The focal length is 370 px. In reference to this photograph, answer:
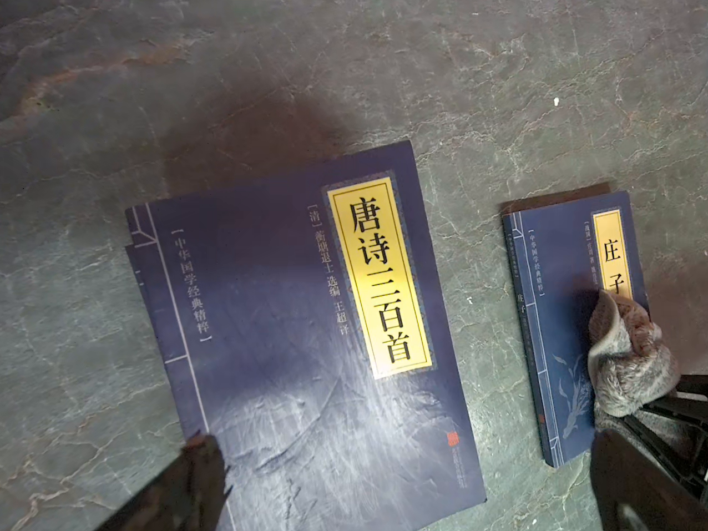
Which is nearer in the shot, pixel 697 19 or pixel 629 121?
pixel 629 121

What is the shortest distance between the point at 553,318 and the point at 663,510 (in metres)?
0.235

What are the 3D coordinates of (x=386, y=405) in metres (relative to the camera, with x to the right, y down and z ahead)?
(0.018, 0.065, 0.193)

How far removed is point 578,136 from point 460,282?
0.173 meters

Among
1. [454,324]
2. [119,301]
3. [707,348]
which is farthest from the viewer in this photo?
[707,348]

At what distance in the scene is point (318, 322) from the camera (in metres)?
0.186

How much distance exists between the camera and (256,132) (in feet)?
0.769

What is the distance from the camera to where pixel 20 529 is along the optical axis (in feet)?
0.684

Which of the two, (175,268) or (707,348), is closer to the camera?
(175,268)

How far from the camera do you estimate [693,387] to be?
251mm

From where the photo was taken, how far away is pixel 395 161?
0.162 meters

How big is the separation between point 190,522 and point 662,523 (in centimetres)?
9.6

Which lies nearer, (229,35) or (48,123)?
(48,123)

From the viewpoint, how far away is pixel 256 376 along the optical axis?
18.5 cm

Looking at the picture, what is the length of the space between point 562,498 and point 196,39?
0.399m

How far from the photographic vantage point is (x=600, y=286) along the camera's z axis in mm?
291

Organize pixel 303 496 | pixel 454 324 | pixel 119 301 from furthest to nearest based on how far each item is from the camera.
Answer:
pixel 454 324 → pixel 119 301 → pixel 303 496

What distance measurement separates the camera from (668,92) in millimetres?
333

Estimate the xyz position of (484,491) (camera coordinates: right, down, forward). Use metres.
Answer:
(0.071, 0.114, 0.201)

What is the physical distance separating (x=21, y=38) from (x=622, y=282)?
42.7 cm

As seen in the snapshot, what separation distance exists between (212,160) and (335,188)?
95 millimetres

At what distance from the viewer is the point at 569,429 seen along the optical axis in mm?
280

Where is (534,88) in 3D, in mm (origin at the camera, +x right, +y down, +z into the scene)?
(153, -140, 290)
